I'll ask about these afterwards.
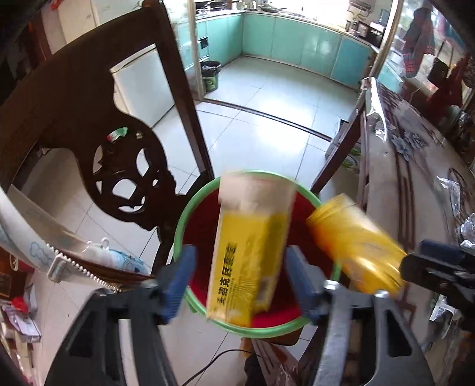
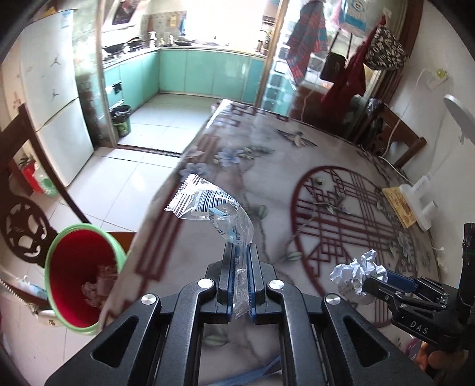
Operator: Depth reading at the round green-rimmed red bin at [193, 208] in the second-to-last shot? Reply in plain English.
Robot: Measured from the camera, the round green-rimmed red bin at [193, 208] in the second-to-last shot is 264 mm away.
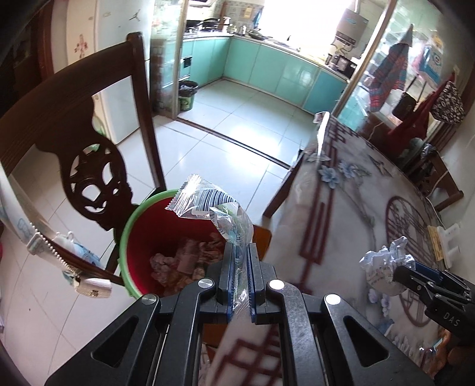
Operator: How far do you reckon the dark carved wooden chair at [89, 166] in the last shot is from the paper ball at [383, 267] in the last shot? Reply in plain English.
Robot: The distance from the dark carved wooden chair at [89, 166] in the last shot to the paper ball at [383, 267] in the last shot is 487 mm.
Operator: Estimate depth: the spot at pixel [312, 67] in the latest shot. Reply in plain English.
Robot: Relative to the camera, the spot at pixel [312, 67] in the latest shot sits at a depth of 1735 mm.
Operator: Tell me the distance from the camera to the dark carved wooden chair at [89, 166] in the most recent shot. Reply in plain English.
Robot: The estimated depth of the dark carved wooden chair at [89, 166] in the most recent shot from the camera is 268 mm.
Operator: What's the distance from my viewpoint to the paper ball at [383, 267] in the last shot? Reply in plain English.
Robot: Judging by eye, the paper ball at [383, 267] in the last shot is 140 mm from the camera.
